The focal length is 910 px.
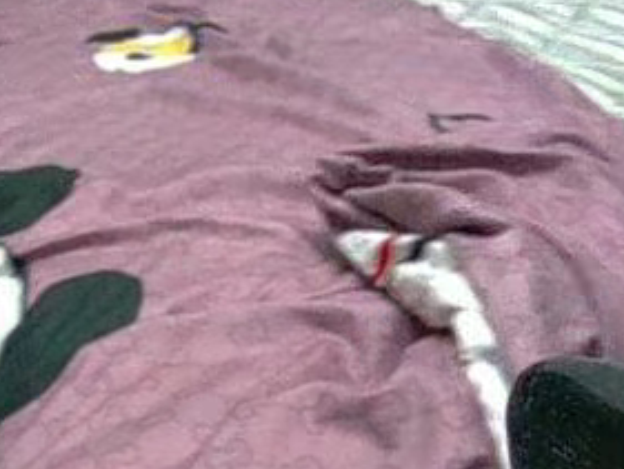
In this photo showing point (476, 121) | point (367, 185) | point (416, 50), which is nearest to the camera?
point (367, 185)

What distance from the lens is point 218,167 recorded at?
547mm

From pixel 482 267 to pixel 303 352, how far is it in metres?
0.080

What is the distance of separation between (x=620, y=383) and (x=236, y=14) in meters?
0.824

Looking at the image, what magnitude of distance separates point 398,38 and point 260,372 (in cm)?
47.2

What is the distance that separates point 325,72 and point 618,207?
35.1 centimetres

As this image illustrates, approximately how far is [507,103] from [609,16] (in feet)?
1.102

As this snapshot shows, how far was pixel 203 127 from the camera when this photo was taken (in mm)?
631

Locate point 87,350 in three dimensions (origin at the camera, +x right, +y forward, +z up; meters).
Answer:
(-0.100, 0.390, -0.051)

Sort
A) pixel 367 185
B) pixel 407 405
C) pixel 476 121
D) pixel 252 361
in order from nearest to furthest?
pixel 407 405
pixel 252 361
pixel 367 185
pixel 476 121

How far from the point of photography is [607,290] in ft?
1.172

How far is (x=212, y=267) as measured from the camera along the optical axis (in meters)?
0.451

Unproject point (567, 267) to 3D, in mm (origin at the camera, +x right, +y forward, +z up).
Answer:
(94, 356, -13)

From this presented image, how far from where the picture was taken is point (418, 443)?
0.292 metres

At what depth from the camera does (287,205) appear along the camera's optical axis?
504mm

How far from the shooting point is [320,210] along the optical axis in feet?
1.571

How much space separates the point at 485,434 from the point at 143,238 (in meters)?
0.249

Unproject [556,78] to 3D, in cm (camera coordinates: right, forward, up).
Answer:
(15.7, 63.4, 10.0)

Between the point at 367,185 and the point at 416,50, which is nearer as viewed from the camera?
the point at 367,185

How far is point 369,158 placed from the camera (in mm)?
468

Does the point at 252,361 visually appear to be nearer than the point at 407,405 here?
No

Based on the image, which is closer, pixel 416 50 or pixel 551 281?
pixel 551 281

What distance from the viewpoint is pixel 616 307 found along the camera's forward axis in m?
0.354
